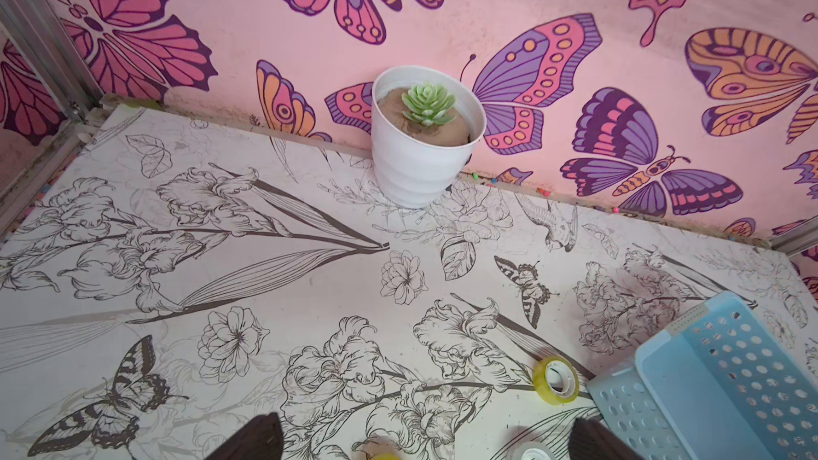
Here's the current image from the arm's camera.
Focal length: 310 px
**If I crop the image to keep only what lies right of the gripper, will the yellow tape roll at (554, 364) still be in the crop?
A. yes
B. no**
A

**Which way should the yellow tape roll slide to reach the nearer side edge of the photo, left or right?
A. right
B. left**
A

